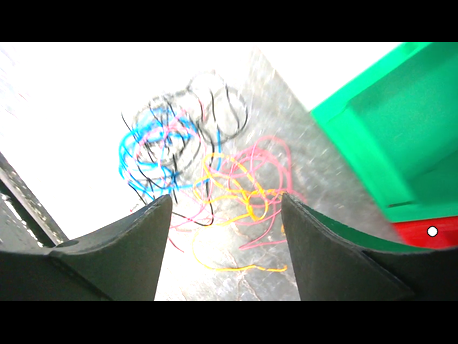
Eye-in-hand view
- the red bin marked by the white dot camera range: 17.9cm
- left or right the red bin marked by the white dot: right
